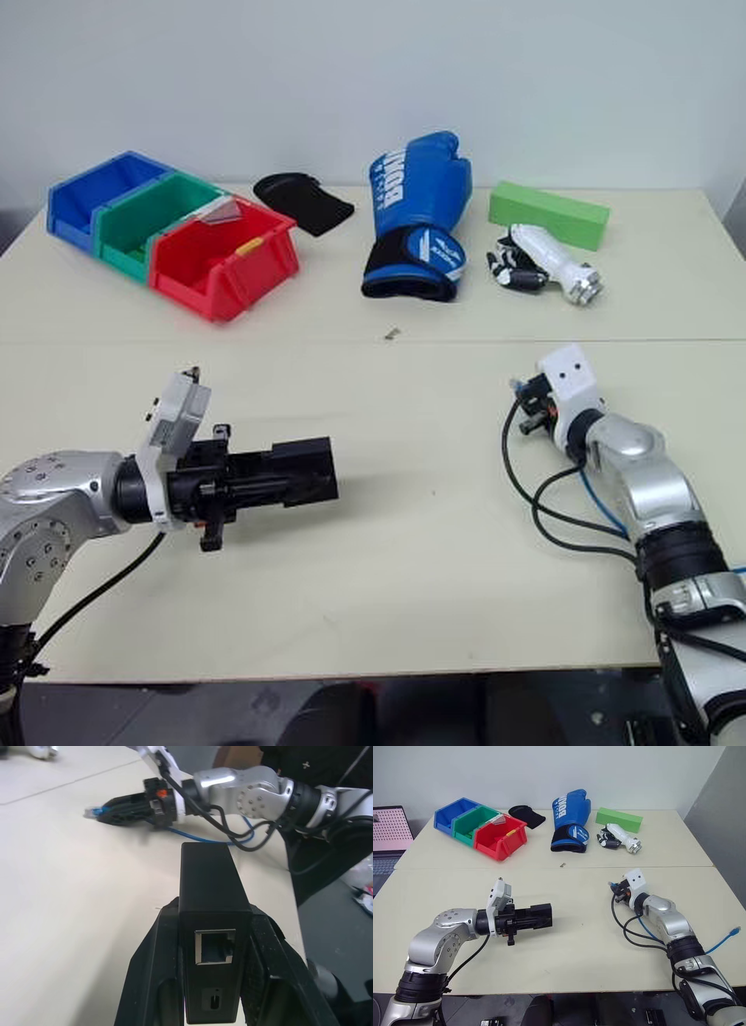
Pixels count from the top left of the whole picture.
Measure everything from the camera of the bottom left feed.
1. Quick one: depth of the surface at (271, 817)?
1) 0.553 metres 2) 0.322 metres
2
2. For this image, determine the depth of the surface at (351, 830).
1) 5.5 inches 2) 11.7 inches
2
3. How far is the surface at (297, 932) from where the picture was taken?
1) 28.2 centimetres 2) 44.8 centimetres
1
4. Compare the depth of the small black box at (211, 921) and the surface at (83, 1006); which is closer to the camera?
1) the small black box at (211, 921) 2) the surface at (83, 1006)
1
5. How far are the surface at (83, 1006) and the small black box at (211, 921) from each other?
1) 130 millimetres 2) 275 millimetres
1
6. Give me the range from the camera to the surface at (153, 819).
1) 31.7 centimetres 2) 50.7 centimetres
1
